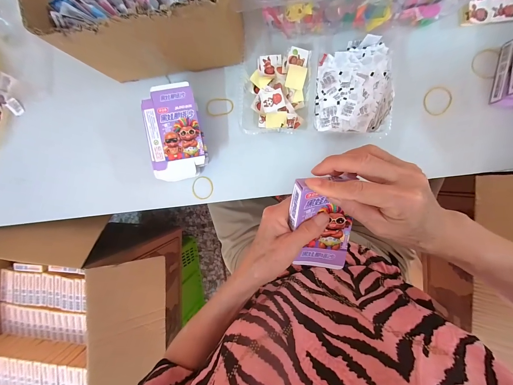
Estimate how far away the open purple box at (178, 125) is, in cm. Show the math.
Edge pixels: (165, 84), (183, 179)
Physical size ≈ 17.2 cm
Size in pixels = √((183 - 165)² + (179 - 84)²) = 97 px
Focal length ≈ 230 px
Distance = focal length × physical size / size in pixels = 230 × 17.2 / 97 = 40.8 cm
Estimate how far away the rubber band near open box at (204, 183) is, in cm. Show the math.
Edge pixels: (202, 175), (202, 200)
Physical size ≈ 4.7 cm
Size in pixels = 200 - 175 = 25 px
Distance = focal length × physical size / size in pixels = 230 × 4.7 / 25 = 43.2 cm
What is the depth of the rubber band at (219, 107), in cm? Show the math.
Edge pixels: (205, 107), (233, 107)
Physical size ≈ 5.3 cm
Size in pixels = 233 - 205 = 28 px
Distance = focal length × physical size / size in pixels = 230 × 5.3 / 28 = 43.5 cm
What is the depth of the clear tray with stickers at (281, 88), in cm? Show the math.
Edge pixels: (291, 45), (290, 133)
Physical size ≈ 15.2 cm
Size in pixels = √((291 - 290)² + (133 - 45)²) = 88 px
Distance = focal length × physical size / size in pixels = 230 × 15.2 / 88 = 39.7 cm
